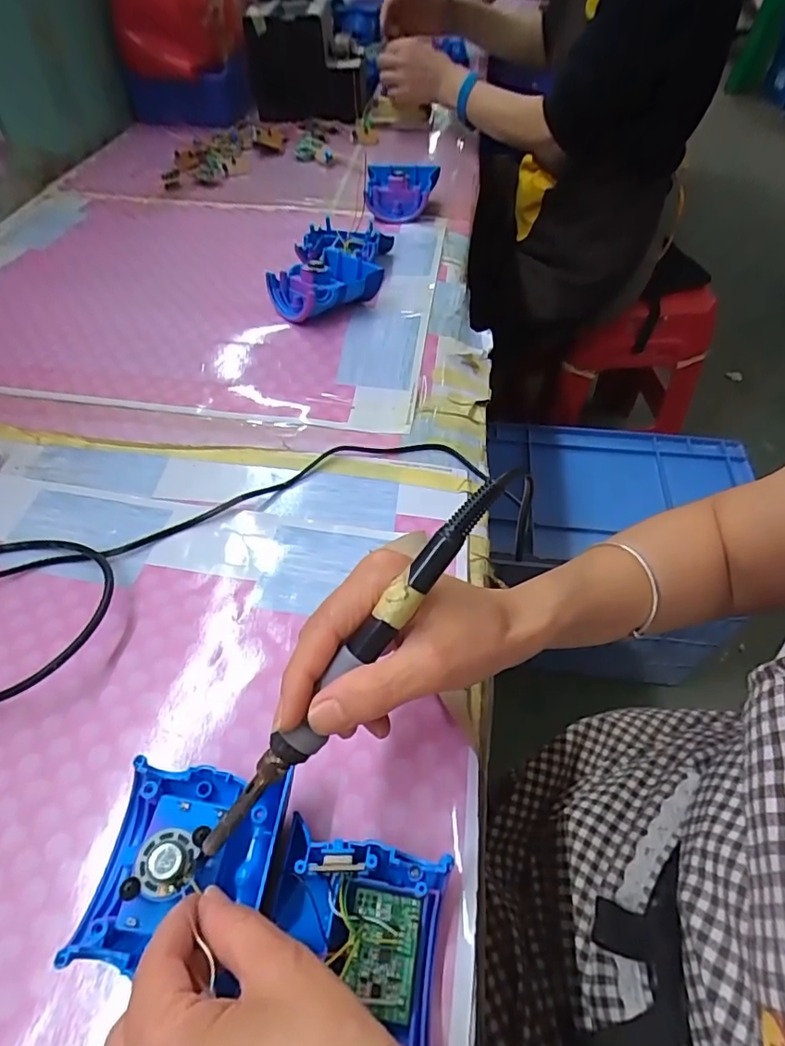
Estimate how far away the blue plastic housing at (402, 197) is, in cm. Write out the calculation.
Edges: (365, 179), (438, 179)
True size ≈ 9.4 cm
Size in the image = 438 - 365 = 73 px
Focal length ≈ 540 px
Distance from the camera = focal length * true size / size in the image = 540 * 9.4 / 73 = 69.5 cm
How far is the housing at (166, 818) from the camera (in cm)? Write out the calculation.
Edges: (55, 966), (291, 776)
True size ≈ 14.1 cm
Size in the image = sqrt((291 - 55)^2 + (966 - 776)^2) = 303 px
Distance from the camera = focal length * true size / size in the image = 540 * 14.1 / 303 = 25.1 cm
